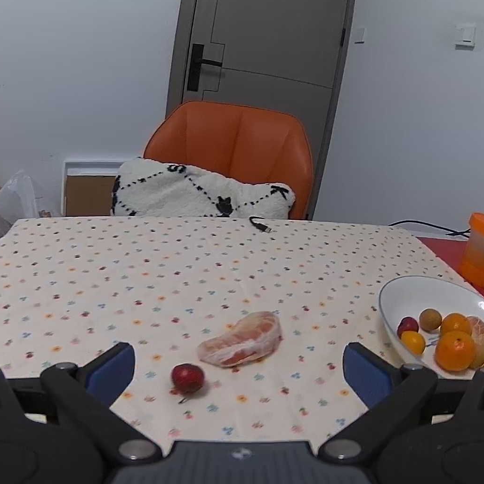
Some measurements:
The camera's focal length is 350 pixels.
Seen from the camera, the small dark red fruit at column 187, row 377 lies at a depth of 9.5 inches.
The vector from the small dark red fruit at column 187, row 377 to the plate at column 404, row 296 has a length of 10.6 inches.
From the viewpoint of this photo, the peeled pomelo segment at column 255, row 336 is 11.5 inches away.
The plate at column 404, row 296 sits 14.8 inches from the camera.
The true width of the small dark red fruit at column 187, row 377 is 0.9 inches.
